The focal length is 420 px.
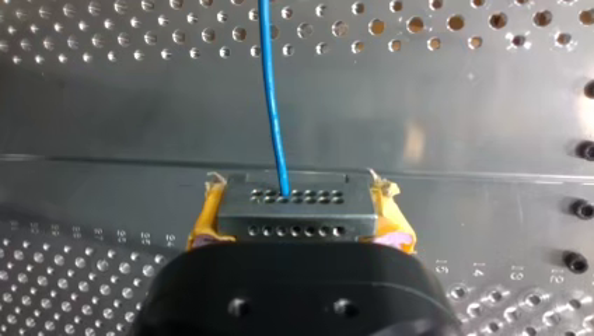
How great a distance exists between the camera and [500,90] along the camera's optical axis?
218mm

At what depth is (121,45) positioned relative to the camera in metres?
0.277

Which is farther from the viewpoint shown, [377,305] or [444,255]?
[444,255]

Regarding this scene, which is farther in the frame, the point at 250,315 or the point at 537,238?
the point at 537,238

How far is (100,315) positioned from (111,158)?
0.408 feet

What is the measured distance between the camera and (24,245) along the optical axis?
0.335 meters

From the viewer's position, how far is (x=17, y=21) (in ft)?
0.970

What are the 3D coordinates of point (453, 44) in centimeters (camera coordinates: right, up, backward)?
(8.0, 7.1, -22.0)

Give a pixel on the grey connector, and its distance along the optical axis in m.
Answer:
(297, 213), 0.109 m

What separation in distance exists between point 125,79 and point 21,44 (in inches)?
3.42

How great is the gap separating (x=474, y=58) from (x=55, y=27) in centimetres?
26.8

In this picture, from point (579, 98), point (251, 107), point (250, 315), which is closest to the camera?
point (250, 315)

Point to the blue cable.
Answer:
(272, 105)

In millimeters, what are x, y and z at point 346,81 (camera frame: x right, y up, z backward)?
(27, 56, -240)

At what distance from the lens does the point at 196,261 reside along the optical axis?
0.273 feet

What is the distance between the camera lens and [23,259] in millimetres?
340

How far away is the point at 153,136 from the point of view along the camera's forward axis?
28.5 centimetres

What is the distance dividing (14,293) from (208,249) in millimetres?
350

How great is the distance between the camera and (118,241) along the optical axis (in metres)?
0.310
